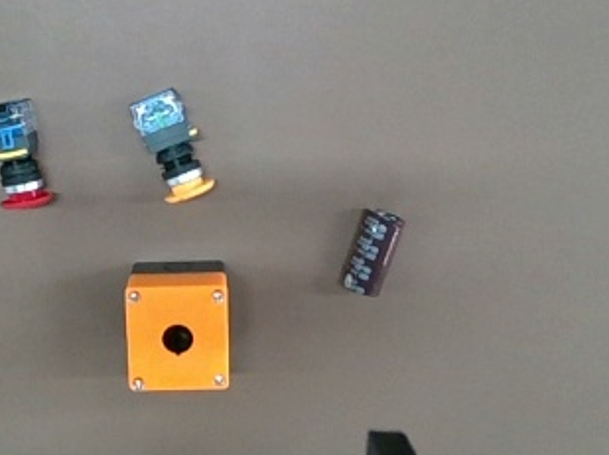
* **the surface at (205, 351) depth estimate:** 54.6 centimetres
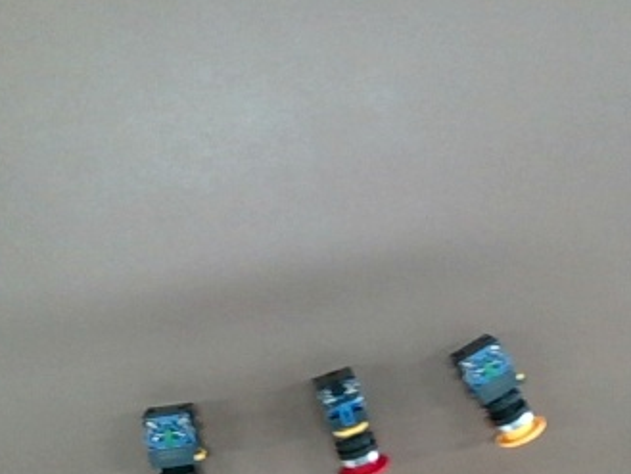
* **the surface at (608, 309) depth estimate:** 56.2 centimetres
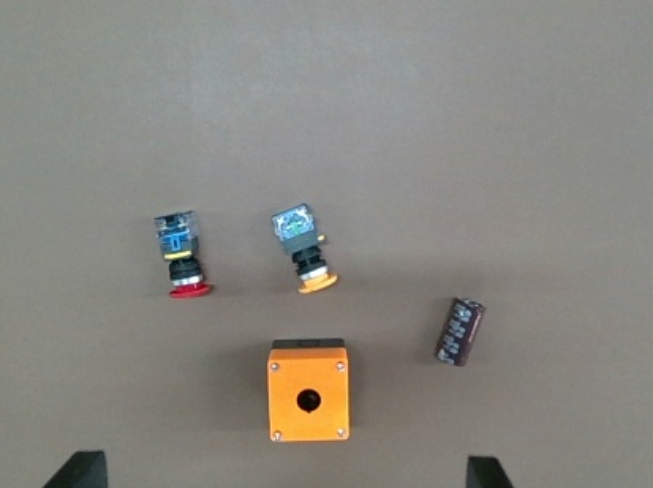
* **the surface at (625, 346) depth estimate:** 61.5 centimetres
